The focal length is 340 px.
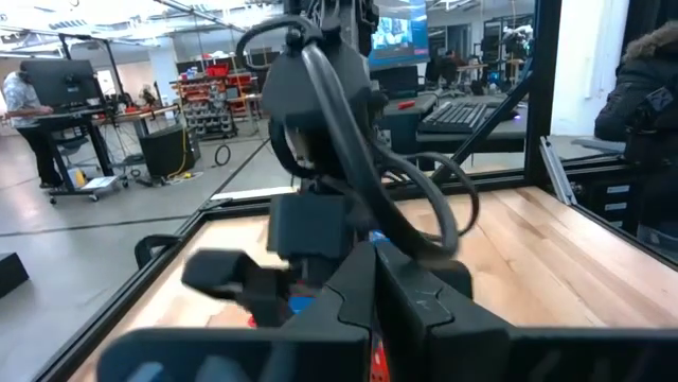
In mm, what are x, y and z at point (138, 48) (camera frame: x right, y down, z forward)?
(-2750, -1964, 4580)

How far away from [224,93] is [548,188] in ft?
16.393

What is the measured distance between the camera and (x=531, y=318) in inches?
14.96

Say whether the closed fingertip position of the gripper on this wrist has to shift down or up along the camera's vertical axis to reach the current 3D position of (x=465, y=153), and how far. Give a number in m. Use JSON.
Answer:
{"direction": "up", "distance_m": 0.105}

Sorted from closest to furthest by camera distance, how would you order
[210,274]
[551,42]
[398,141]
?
1. [210,274]
2. [551,42]
3. [398,141]

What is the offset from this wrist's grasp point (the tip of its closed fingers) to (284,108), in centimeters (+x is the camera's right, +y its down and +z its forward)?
(-4.3, -6.8, 8.9)

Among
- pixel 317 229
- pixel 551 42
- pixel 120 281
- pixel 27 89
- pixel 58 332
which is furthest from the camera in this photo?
pixel 27 89

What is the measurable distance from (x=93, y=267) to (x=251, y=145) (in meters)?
3.121

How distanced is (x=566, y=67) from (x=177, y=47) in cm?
480.4

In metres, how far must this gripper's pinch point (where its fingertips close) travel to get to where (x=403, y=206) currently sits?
0.617

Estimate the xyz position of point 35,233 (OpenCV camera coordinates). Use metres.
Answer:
(-2.724, 0.354, 3.013)

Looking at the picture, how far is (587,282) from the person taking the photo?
0.426 m

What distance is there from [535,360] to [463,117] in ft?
3.609

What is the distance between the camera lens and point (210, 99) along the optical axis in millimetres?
4962

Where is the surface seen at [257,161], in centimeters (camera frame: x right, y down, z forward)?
(-109.1, -41.8, 445.4)

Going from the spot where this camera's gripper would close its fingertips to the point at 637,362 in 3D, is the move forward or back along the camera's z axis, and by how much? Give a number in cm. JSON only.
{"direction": "back", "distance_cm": 7.4}

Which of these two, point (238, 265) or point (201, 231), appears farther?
point (201, 231)

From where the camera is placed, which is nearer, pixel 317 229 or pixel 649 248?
pixel 317 229

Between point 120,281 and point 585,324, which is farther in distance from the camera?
point 120,281

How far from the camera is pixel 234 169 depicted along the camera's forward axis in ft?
14.097

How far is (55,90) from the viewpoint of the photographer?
333.2cm

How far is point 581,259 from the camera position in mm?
472

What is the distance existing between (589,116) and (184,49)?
502.8 centimetres

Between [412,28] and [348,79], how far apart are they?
1.313 metres

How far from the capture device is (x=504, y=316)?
1.274ft

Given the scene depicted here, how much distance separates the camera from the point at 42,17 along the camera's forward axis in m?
4.222

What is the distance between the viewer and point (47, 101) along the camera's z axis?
3.278 m
